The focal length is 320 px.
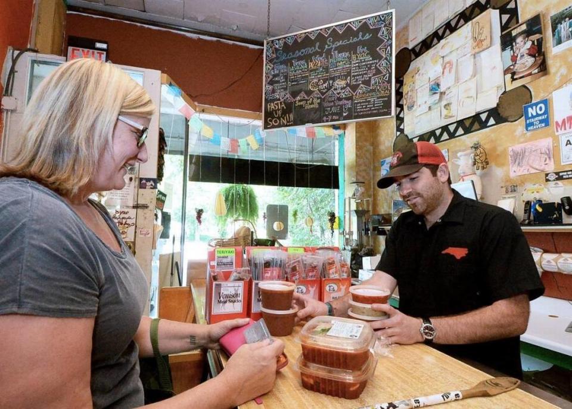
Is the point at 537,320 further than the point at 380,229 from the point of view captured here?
No

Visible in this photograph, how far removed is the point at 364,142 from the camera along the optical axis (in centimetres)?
465

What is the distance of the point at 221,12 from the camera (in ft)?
12.5

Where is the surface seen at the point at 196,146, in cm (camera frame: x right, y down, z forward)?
(-117, -76, 417)

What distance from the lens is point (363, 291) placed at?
4.05ft

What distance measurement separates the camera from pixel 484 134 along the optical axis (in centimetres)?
297

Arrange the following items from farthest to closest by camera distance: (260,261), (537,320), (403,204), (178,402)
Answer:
(403,204) > (537,320) > (260,261) > (178,402)

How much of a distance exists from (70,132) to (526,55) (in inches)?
128

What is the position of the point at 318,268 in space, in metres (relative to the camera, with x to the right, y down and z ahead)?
(0.16, 0.31, 1.54)

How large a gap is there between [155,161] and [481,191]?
9.64ft

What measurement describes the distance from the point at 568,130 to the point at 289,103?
91.1 inches

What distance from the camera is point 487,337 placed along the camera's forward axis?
4.24 feet

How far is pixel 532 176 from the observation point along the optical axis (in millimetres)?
2527

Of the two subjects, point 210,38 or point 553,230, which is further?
point 210,38

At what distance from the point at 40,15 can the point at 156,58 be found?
1182 mm

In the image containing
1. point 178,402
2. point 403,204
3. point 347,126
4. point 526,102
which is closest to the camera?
point 178,402

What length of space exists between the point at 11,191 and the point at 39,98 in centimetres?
29

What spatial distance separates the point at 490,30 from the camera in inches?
114

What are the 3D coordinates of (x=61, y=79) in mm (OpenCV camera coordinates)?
(-588, -326, 831)

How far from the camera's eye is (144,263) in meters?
2.62

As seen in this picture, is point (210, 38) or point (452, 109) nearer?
point (452, 109)

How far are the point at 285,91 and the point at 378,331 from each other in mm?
2731

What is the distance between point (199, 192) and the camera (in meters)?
4.15
